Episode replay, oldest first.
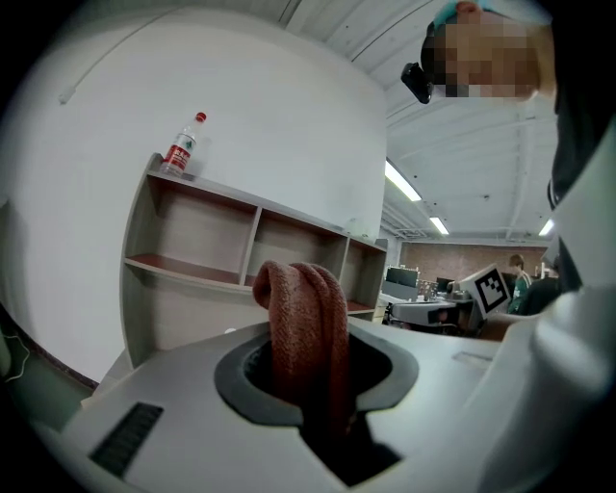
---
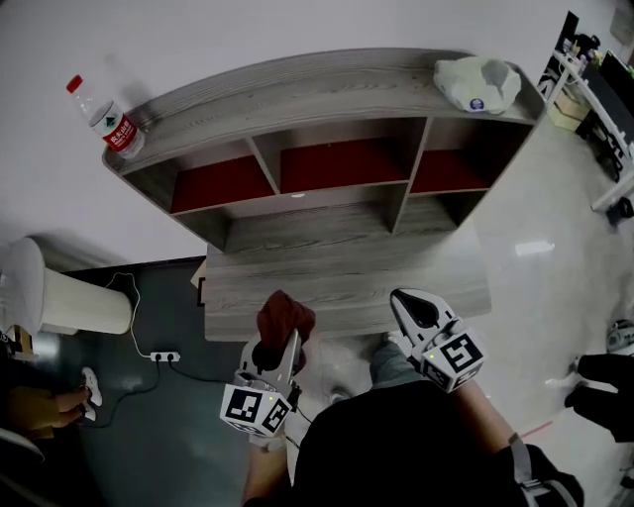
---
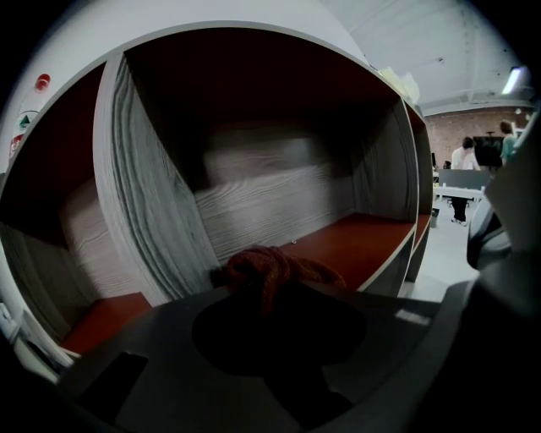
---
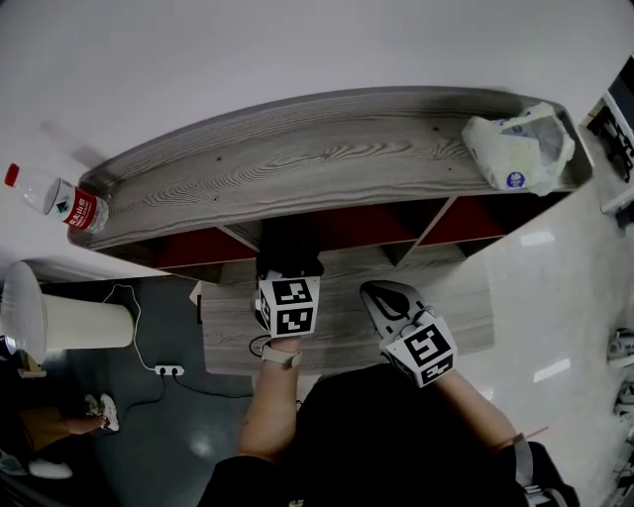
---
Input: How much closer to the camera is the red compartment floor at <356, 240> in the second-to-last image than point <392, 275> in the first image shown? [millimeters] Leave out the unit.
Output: 2392
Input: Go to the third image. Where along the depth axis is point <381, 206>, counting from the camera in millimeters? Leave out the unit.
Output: 205
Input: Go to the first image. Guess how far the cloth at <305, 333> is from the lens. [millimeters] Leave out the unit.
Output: 83
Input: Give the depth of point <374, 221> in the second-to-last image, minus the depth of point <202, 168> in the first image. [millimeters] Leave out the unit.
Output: -181
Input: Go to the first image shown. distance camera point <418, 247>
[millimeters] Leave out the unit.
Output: 4111
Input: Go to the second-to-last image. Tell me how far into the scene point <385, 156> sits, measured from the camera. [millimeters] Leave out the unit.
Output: 167
